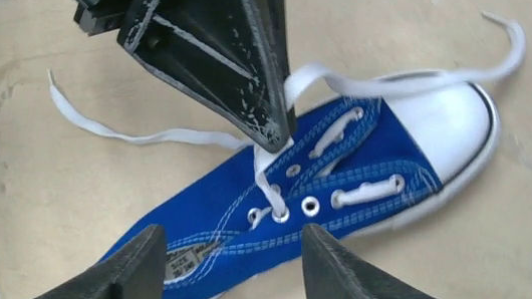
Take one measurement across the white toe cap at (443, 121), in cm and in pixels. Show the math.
Real span ≈ 4.5 cm
Opposite edges: (415, 142), (480, 97)
Span in the image = sqrt((480 - 415)^2 + (142 - 97)^2) = 79 px
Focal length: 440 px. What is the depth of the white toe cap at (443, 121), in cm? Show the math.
Distance from the camera = focal length * real span / span in the image = 440 * 4.5 / 79 = 25.1 cm
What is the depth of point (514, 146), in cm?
26.7
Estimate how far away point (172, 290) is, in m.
0.234
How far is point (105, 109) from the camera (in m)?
0.344
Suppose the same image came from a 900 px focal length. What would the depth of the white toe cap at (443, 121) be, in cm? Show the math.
Distance from the camera = focal length * real span / span in the image = 900 * 4.5 / 79 = 51.3 cm
